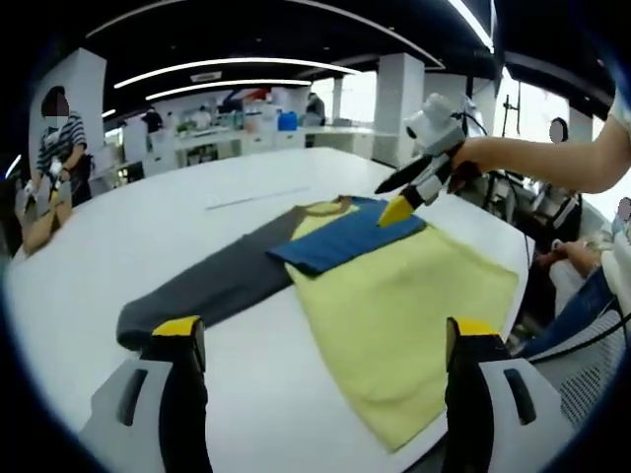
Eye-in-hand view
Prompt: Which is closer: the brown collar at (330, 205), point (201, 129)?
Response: brown collar at (330, 205)

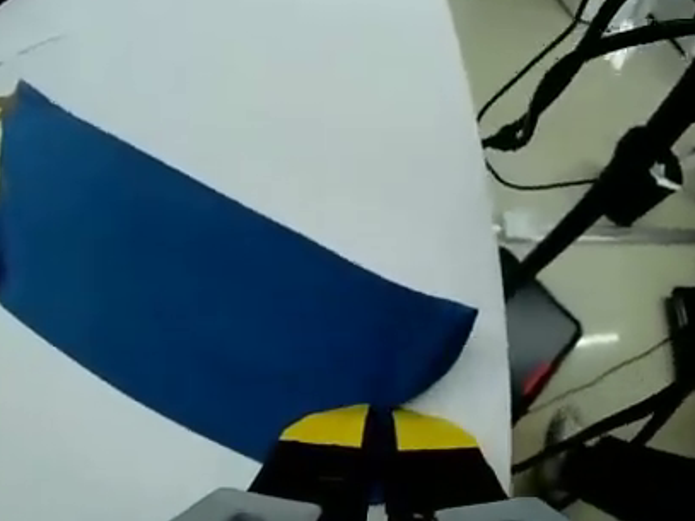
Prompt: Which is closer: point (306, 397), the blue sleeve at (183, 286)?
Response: point (306, 397)

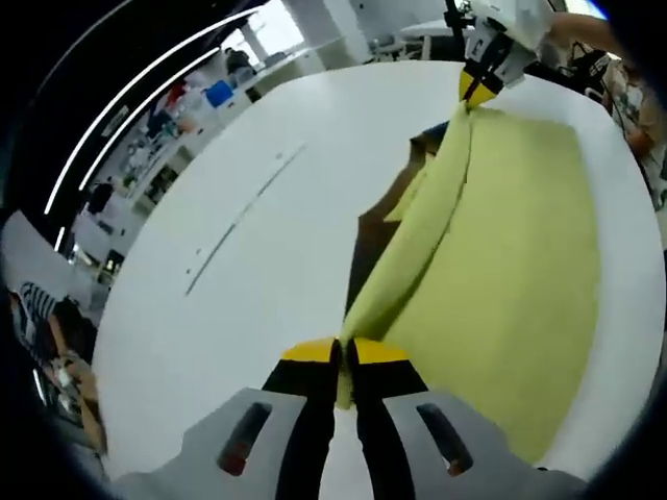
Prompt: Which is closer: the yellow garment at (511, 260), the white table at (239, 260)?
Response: yellow garment

